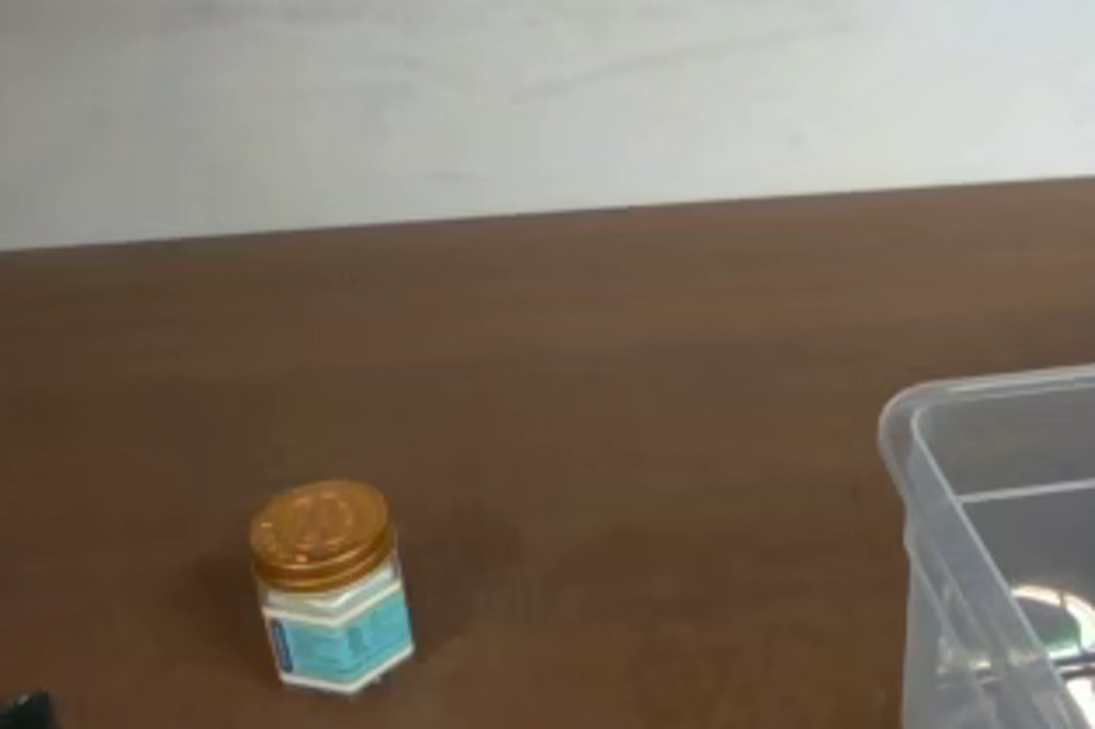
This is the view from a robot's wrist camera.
Looking at the picture, what's the actual width of the container @ 322,535? Answer in cm. Number only.
Answer: 3.7
Length of the container @ 322,535? Answer in cm. Number only.
Answer: 6.0
How far does the camera sit from the container @ 322,535? Answer in cm. Number only.
Answer: 30.8
